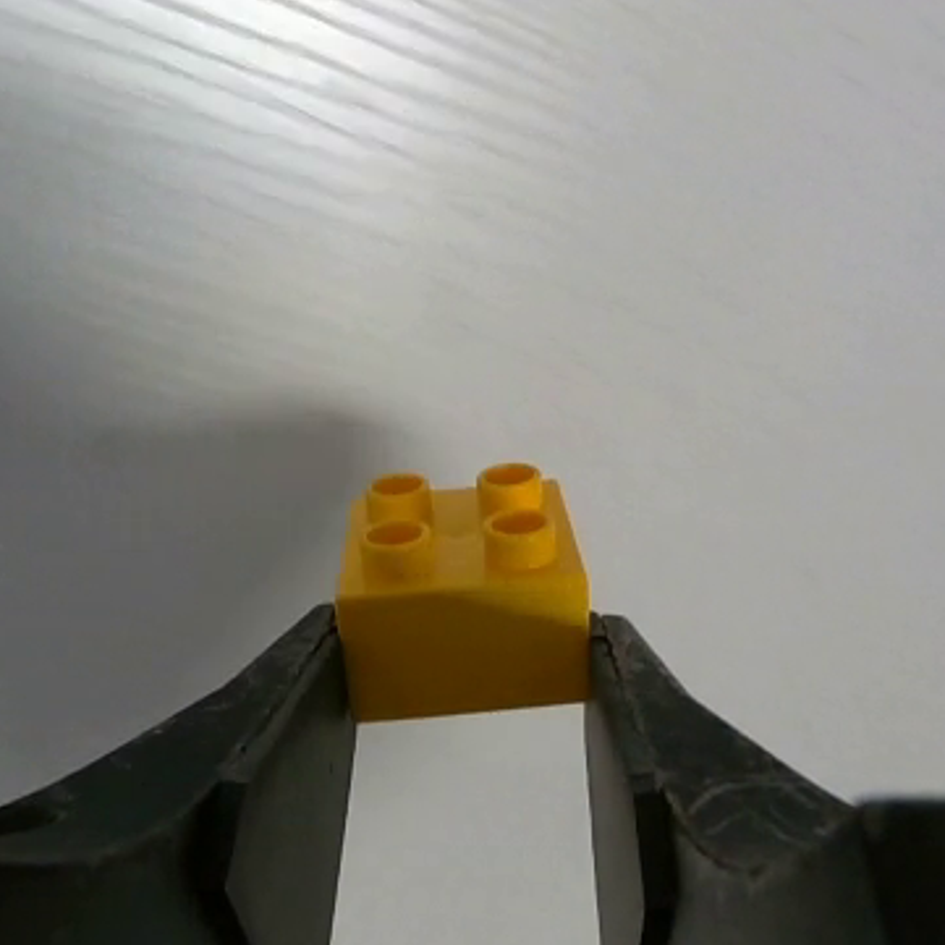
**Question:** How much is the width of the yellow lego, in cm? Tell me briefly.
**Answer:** The yellow lego: about 3.2 centimeters.

